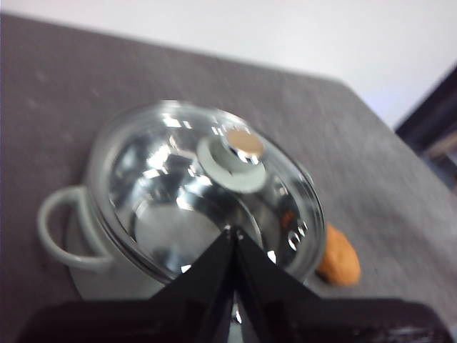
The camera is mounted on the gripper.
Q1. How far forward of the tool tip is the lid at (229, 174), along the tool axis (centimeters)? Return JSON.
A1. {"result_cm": 15.5}

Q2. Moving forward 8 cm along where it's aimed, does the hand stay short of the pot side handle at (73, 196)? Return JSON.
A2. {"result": true}

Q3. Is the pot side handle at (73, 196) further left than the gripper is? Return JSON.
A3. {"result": true}

